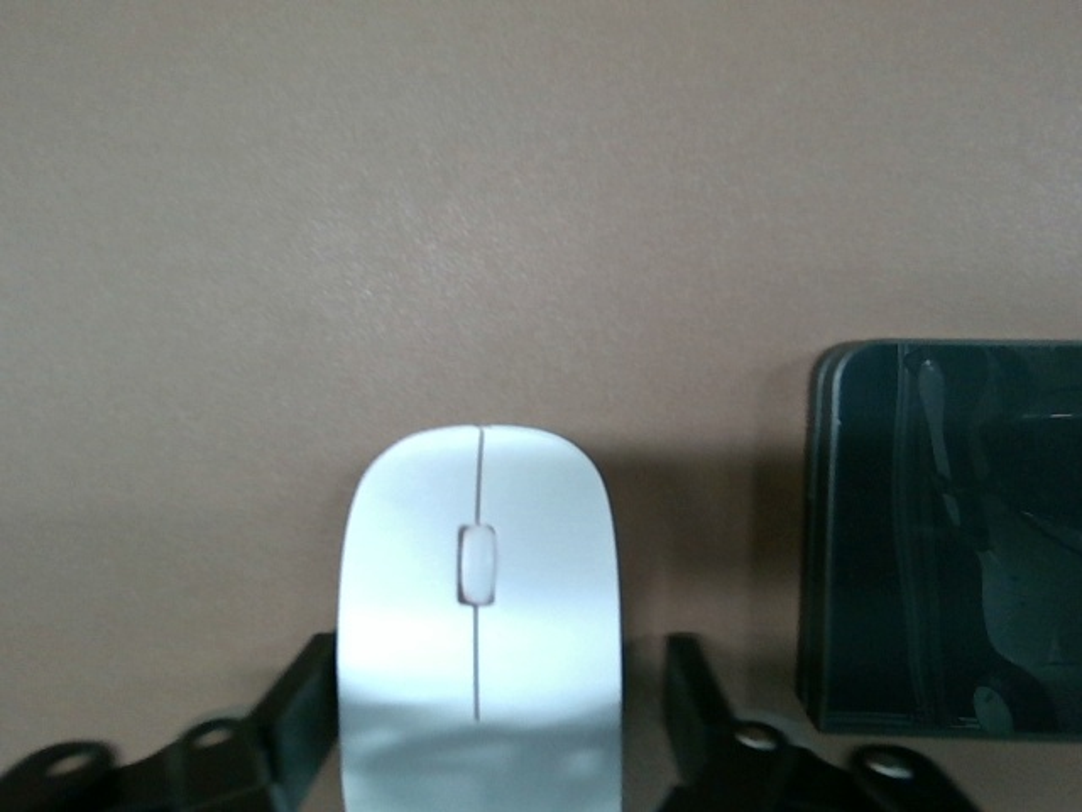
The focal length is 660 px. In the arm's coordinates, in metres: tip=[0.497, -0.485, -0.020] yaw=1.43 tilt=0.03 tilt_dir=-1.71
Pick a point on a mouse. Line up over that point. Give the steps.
Mouse: at (477, 609)
Where the gripper would land: (505, 661)
Error right in the picture: about -0.002 m
Error up in the picture: about 0.025 m
Picture right, in the arm's axes = (cos(yaw), sin(yaw)) = (cos(1.43), sin(1.43)) = (0.140, 0.990)
Picture up, in the arm's axes = (-sin(yaw), cos(yaw)) = (-0.990, 0.140)
Move = error right * picture right + error up * picture up = -0.002 * (0.140, 0.990) + 0.025 * (-0.990, 0.140) = (-0.025, 0.002) m
Target = tip + move = (0.497, -0.485) + (-0.025, 0.002) = (0.472, -0.483) m
Length of the move = sqrt((-0.025)^2 + 0.002^2) = 0.025 m
Already lined up (within 0.02 m)? 0.025 >= 0.02, so no
